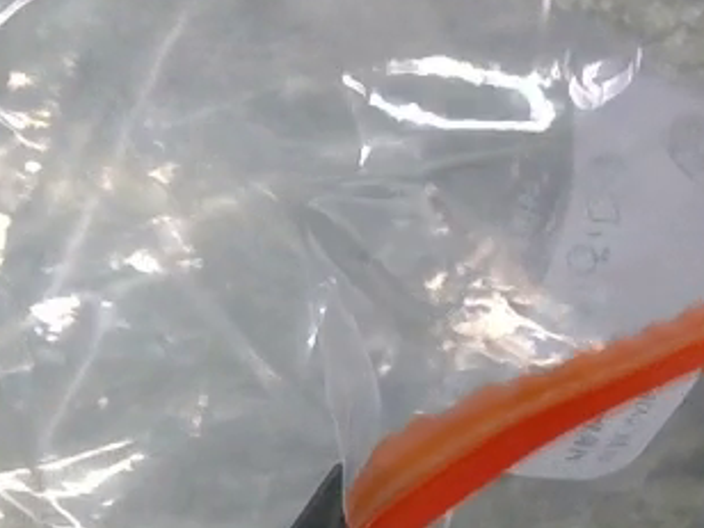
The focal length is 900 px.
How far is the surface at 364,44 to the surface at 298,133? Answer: 3.8 centimeters
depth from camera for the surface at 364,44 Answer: 31.9 centimeters
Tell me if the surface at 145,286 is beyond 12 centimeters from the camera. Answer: yes
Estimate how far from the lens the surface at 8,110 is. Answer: 30.6 centimeters
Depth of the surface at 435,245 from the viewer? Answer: 31.7 centimeters
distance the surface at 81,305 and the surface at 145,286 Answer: 2.2 centimeters
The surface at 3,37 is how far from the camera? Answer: 30.7 centimeters
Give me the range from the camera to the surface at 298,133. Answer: 31.5 centimeters
